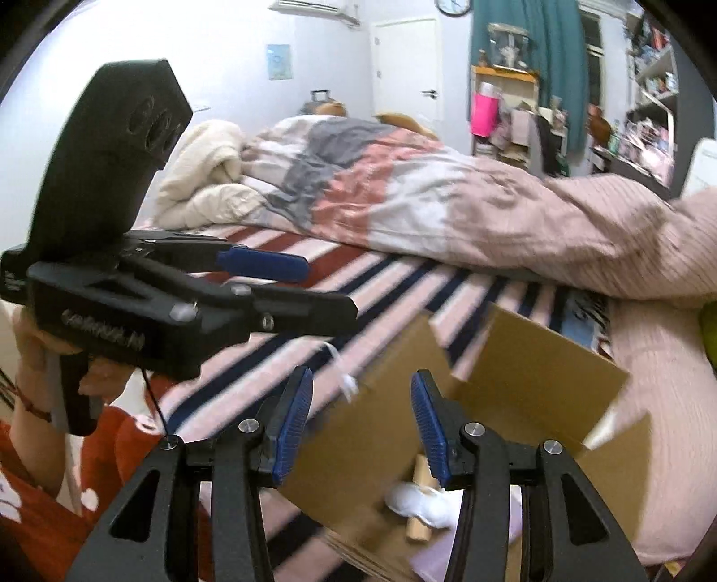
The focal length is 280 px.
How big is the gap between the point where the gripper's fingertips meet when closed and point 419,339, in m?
0.06

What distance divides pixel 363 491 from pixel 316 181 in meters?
0.65

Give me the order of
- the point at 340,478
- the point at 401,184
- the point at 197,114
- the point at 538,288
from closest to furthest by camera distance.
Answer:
the point at 340,478, the point at 538,288, the point at 401,184, the point at 197,114

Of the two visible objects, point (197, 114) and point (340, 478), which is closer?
point (340, 478)

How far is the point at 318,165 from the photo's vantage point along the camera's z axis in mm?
676

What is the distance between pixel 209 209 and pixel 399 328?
0.63 metres

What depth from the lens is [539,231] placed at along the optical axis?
368mm

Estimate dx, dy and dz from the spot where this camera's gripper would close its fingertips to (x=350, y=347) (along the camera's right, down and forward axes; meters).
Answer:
(-0.010, 0.022, 0.248)

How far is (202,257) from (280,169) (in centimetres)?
65.1

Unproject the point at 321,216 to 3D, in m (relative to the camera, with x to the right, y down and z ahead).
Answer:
(-0.082, -0.204, 0.608)

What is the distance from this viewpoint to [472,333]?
0.39 m

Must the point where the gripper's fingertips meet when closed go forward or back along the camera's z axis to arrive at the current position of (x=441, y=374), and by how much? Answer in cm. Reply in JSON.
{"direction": "forward", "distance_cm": 6.4}

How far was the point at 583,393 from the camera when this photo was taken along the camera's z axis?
0.14 metres

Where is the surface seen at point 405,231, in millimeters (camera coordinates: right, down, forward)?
(93, -142, 515)

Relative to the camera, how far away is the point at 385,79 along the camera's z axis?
8.170 feet

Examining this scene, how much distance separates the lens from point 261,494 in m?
0.22

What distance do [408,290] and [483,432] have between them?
40.3 centimetres

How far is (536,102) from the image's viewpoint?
156.8 centimetres

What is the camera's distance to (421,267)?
523 mm

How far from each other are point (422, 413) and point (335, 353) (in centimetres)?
27.8

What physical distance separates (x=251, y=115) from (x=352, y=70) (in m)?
1.39

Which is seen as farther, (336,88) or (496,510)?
(336,88)

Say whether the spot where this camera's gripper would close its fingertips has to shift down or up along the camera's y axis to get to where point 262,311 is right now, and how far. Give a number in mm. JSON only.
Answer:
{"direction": "up", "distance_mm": 34}

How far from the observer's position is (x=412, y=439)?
18.1cm

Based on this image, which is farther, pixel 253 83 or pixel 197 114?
pixel 253 83

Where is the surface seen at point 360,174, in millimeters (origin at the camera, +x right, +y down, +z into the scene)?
(8, -286, 559)

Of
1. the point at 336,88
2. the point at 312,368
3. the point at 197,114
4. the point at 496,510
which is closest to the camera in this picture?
the point at 496,510
